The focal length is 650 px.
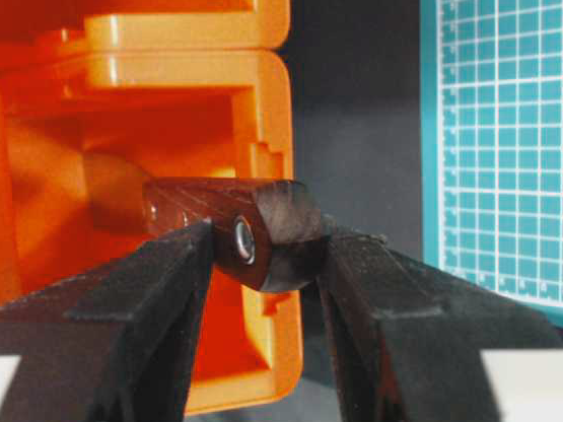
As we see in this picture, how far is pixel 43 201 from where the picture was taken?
30.4 cm

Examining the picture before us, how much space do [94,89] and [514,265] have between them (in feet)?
0.695

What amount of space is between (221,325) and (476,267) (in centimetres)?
14.8

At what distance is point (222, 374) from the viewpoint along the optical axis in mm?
198

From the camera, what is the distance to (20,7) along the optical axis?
0.909 ft

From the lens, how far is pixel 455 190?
321 mm

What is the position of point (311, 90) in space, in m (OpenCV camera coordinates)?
(0.018, -0.070, 0.378)

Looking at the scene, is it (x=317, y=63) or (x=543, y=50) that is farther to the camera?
(x=317, y=63)

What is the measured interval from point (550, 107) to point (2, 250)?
23.2 centimetres

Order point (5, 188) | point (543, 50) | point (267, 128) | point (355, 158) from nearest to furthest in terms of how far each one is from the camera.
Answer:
point (5, 188), point (267, 128), point (543, 50), point (355, 158)

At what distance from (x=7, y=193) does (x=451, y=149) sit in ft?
0.730

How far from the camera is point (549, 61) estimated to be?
0.281 metres

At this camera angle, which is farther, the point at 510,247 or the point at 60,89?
the point at 510,247

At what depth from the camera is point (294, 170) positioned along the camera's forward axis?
0.394 meters

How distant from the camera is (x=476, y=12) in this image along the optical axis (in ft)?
0.989

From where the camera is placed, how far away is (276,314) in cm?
20.3

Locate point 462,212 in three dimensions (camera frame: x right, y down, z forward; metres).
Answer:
(0.089, 0.001, 0.320)

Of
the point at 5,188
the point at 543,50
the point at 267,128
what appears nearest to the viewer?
the point at 5,188

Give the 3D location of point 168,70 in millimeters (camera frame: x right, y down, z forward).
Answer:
(-31, -39, 180)

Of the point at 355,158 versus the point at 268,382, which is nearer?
the point at 268,382

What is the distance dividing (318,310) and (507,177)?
0.455 feet

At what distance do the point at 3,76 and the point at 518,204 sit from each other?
0.736 ft

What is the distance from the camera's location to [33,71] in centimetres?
20.5
